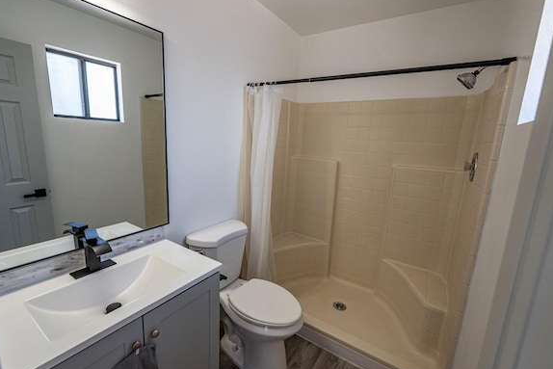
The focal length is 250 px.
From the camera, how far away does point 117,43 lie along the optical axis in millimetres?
1140

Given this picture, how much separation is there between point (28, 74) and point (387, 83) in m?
2.25

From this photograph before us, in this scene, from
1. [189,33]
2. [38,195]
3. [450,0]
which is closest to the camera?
[38,195]

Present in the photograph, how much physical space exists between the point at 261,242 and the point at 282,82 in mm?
1177

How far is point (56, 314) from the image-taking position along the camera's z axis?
900mm

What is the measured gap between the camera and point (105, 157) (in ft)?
3.81

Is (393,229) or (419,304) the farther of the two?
(393,229)

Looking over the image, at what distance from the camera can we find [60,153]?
1011 millimetres

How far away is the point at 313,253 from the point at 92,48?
2261mm

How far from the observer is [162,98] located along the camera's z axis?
1309 millimetres

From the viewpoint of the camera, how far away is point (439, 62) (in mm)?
1894

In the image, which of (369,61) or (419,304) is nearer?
(419,304)

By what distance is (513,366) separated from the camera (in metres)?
0.43

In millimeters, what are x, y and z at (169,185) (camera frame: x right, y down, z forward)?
(-624, 5, 1407)

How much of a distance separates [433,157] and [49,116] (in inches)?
93.8

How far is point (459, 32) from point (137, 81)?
2.18 metres

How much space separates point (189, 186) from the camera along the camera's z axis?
153 cm

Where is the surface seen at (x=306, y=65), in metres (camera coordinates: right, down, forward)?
(0.30, -1.17, 2.43)

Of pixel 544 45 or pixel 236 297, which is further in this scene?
pixel 236 297

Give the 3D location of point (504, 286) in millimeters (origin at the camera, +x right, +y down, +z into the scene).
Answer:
(427, 192, 475)

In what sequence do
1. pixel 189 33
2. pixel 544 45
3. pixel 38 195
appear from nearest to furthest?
pixel 544 45
pixel 38 195
pixel 189 33

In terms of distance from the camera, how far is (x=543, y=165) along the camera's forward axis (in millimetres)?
395

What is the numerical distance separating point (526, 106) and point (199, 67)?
1561 millimetres
